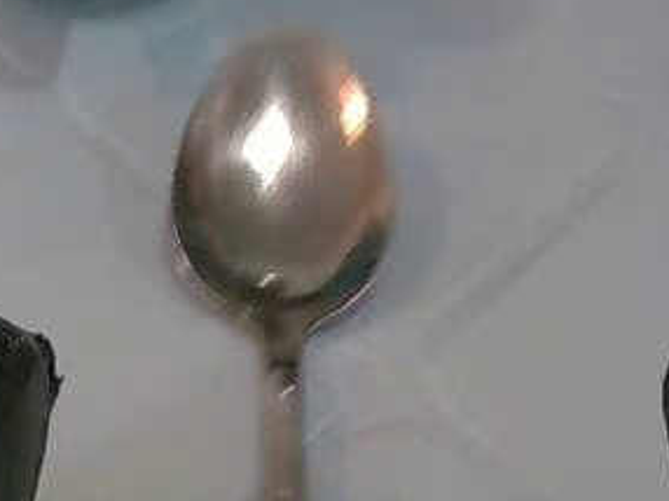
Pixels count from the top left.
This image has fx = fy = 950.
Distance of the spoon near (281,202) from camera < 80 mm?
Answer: no
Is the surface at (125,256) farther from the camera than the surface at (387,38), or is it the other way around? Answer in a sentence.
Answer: Of the surface at (125,256) and the surface at (387,38), the one farther from the camera is the surface at (387,38).
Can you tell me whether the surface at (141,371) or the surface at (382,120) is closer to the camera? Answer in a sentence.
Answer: Out of the surface at (141,371) and the surface at (382,120), closest to the camera is the surface at (141,371).
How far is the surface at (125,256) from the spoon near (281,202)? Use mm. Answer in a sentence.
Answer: In the real scene, the surface at (125,256) and the spoon near (281,202) are separated by 32 mm, point to point.
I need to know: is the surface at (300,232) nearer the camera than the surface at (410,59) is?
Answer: yes
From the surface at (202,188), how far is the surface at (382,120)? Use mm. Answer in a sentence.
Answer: The segment joining the surface at (202,188) and the surface at (382,120) has a length of 66 mm.
